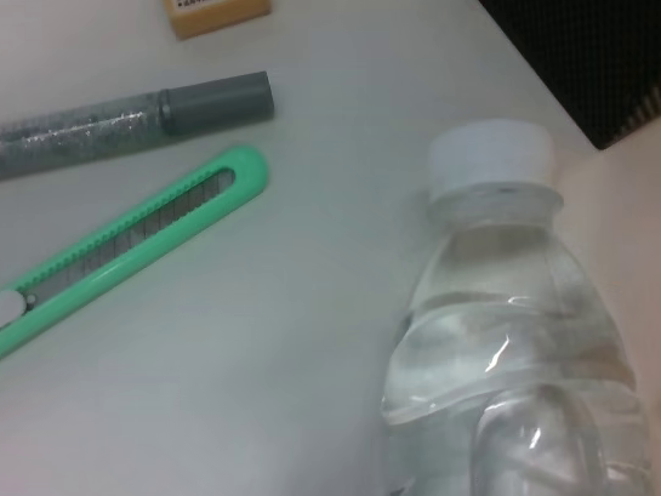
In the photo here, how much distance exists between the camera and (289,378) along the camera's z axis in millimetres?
205

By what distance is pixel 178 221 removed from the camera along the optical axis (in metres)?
0.214

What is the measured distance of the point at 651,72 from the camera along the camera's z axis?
183 mm

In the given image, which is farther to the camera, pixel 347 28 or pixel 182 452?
pixel 347 28

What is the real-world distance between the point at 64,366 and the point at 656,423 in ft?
0.536

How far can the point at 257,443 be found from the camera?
20.1cm

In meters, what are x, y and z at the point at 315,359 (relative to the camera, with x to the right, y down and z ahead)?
(-0.004, 0.032, 0.206)

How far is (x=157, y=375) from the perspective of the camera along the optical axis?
0.207m

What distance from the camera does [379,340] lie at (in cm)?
20.7

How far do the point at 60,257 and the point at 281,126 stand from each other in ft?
0.250

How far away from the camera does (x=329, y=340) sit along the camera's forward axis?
8.18 inches

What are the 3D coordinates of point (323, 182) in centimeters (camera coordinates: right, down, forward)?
(-0.2, -2.0, 22.1)

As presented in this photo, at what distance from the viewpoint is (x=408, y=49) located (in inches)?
9.14

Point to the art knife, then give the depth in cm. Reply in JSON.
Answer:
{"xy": [95, 268], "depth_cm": 21.1}

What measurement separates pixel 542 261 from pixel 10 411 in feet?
0.498

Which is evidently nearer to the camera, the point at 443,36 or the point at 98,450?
the point at 98,450

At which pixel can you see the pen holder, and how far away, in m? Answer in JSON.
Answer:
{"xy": [602, 44], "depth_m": 0.192}

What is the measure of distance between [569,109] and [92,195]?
0.145 metres

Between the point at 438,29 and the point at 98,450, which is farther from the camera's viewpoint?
the point at 438,29

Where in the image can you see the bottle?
(518,383)
